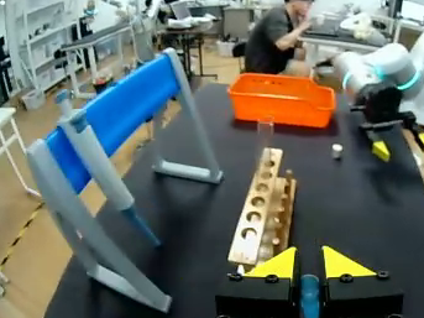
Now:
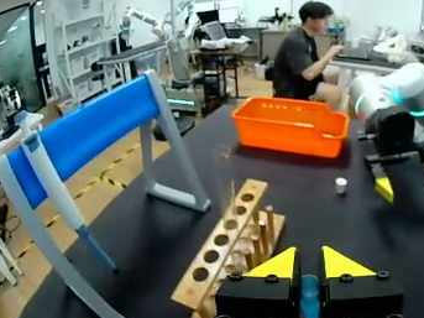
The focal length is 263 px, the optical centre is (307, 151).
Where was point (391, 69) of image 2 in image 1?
[357, 46]
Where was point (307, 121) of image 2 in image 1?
[298, 95]
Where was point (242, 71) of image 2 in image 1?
[204, 49]
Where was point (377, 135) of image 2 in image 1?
[367, 106]
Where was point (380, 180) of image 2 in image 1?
[376, 143]
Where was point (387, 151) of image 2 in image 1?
[377, 120]
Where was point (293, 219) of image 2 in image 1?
[301, 182]
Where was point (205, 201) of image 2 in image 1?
[218, 172]
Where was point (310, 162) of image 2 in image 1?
[303, 132]
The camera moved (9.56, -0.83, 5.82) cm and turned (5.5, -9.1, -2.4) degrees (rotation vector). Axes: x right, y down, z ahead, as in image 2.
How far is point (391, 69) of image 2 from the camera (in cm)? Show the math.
Same point in image 1: (357, 46)
Lens distortion: too large to triangulate
Estimated depth ≈ 169.7 cm
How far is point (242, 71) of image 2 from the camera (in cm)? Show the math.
Same point in image 1: (204, 49)
Lens distortion: too large to triangulate
Estimated depth ≈ 441.4 cm
